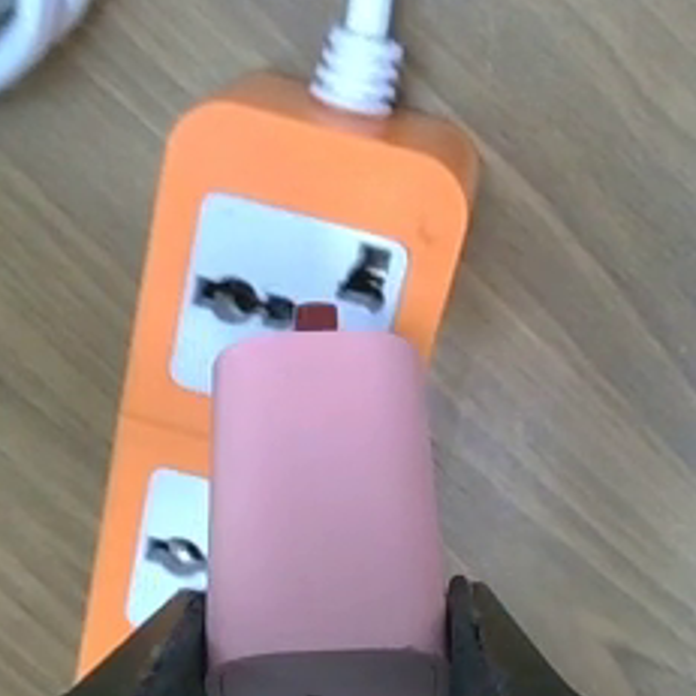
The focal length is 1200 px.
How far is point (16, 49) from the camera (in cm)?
19.7
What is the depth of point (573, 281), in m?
0.214
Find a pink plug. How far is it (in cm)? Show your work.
Location: (326, 558)
Edge pixels: (212, 537), (438, 537)
Span in the image = 438 − 212 = 226 px
Actual span ≈ 2.5 cm
Distance = focal length × actual span / span in the image = 1200 × 2.5 / 226 = 13.3 cm
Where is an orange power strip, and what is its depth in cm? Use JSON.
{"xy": [293, 197], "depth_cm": 18.5}
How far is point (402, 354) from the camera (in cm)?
14.6
